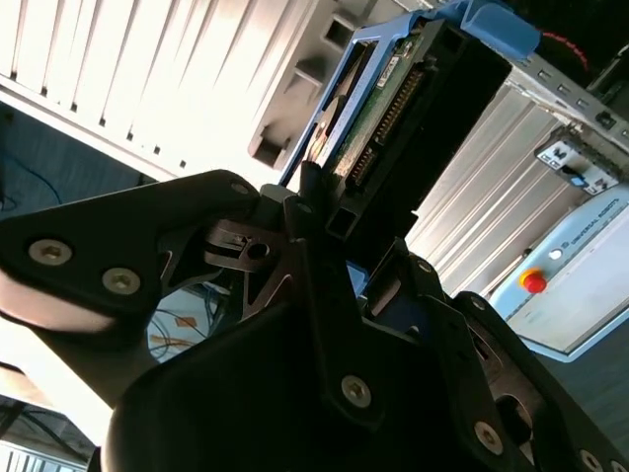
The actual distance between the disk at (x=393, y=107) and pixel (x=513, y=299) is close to 57.7 centimeters.
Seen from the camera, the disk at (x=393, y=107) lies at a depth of 12.1 centimeters.
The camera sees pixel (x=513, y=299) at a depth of 60.3 centimeters.
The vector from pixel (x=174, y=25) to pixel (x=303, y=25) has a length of 15.6 centimeters.
